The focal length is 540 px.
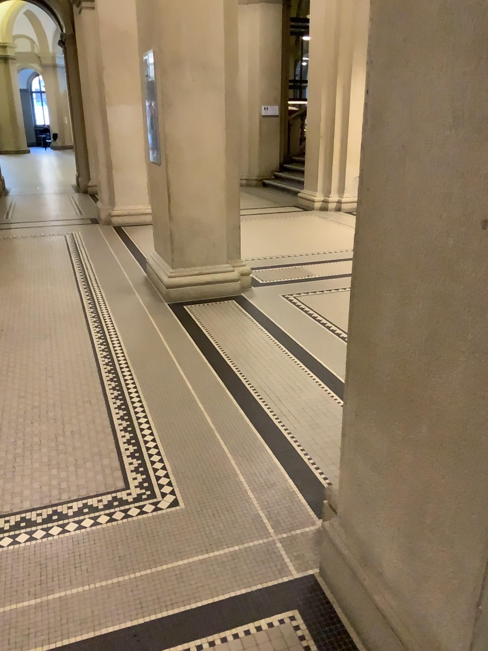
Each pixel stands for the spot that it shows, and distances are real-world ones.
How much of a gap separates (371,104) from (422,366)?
654mm

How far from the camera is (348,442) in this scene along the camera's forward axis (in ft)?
5.58

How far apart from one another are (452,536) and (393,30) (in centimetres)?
117

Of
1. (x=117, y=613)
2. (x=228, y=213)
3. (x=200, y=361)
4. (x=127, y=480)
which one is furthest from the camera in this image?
(x=228, y=213)

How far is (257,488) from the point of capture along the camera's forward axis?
241cm

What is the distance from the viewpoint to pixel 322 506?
2.17 m

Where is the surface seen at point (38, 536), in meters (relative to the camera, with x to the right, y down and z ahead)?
(-0.81, 0.86, 2.13)

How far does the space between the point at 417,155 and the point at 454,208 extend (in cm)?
18

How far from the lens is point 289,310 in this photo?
14.9ft

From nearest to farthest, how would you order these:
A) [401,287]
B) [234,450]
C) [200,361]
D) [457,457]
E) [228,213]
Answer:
[457,457]
[401,287]
[234,450]
[200,361]
[228,213]

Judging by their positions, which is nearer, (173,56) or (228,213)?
(173,56)

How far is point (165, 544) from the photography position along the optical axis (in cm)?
210

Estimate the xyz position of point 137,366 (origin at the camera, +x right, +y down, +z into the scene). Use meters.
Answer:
(-0.71, 0.32, 3.60)

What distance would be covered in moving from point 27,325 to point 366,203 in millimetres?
3492

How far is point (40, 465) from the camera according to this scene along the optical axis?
2566mm

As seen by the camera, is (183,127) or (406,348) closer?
(406,348)

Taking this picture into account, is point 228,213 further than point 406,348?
Yes

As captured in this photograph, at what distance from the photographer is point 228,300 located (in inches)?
189

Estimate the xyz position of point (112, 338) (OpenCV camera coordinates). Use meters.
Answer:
(-0.98, 0.15, 4.03)

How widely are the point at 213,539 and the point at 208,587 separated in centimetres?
24

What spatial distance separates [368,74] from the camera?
134 centimetres

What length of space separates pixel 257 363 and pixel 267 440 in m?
0.92

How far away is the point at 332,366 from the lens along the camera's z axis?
140 inches
